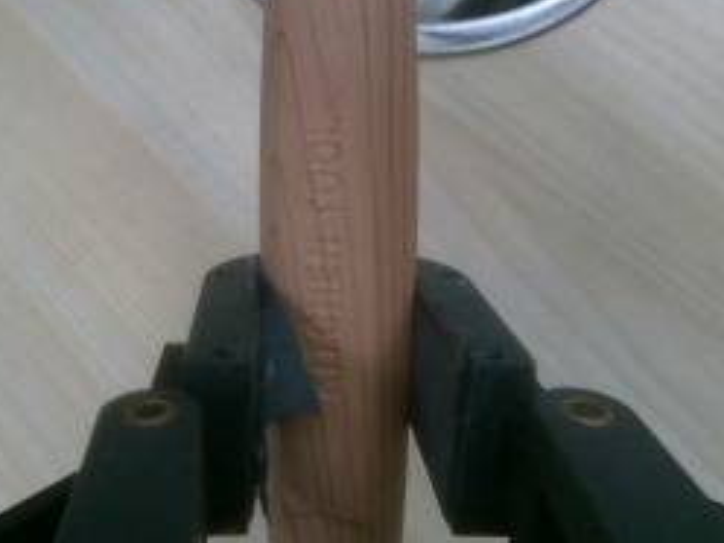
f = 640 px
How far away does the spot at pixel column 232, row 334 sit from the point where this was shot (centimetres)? ~8 centimetres
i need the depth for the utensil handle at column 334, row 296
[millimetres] ~87 millimetres
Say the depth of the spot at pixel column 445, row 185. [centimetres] ~19 centimetres
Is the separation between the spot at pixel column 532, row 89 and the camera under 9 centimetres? No
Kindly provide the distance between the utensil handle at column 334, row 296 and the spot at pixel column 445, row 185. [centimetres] ~11 centimetres
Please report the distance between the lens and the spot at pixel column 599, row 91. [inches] ~8 inches
